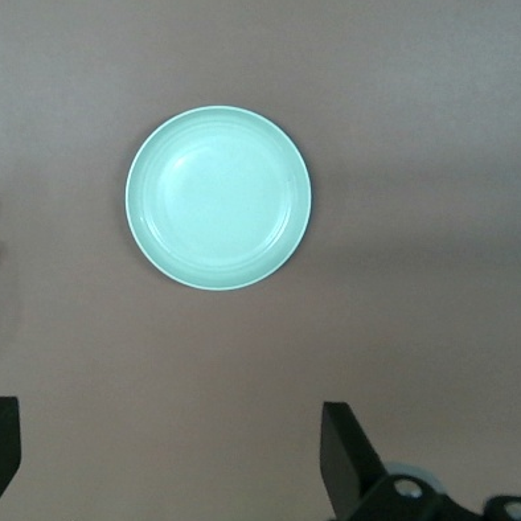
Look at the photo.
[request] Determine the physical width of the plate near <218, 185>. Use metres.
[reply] 0.198
